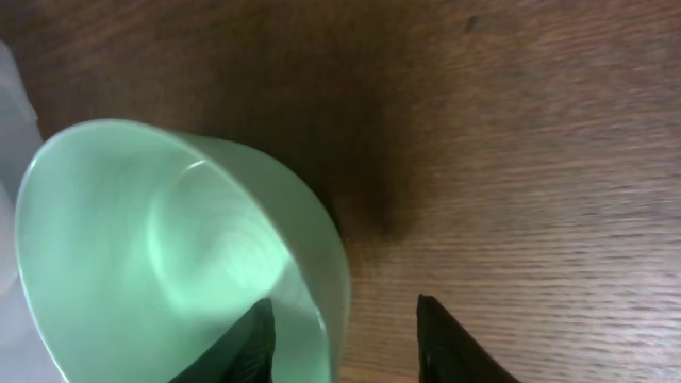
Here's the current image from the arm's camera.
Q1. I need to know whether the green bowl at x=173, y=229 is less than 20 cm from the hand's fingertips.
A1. Yes

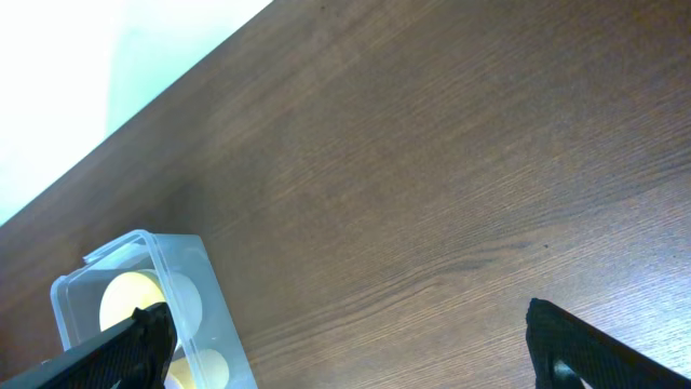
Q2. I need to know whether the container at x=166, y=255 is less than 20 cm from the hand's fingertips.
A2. No

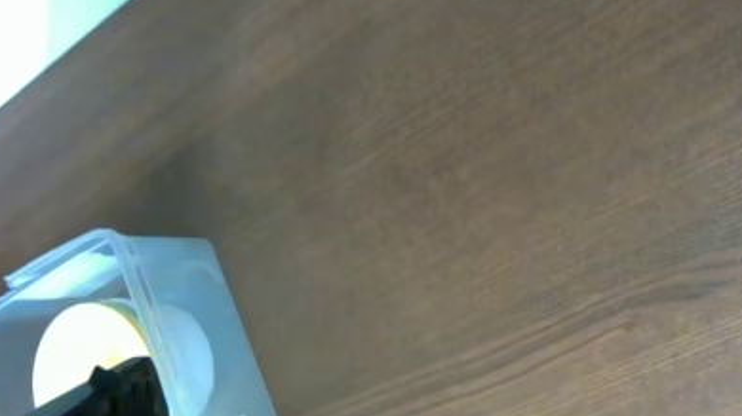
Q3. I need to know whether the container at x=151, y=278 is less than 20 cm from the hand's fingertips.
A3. No

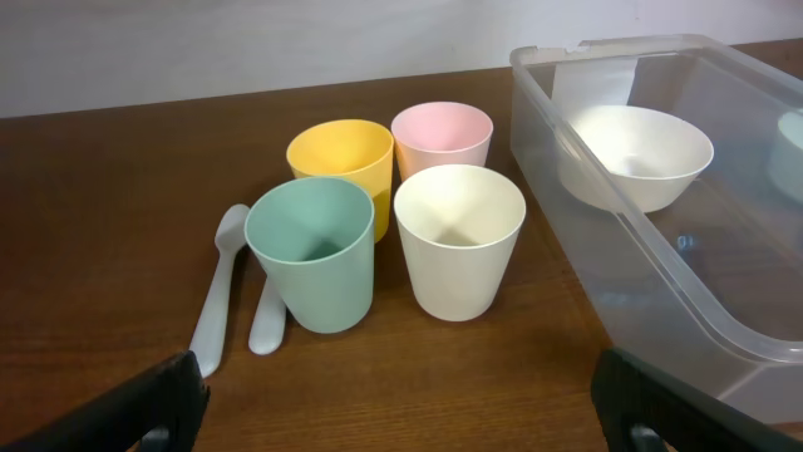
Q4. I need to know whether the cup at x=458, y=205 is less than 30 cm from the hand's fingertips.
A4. Yes

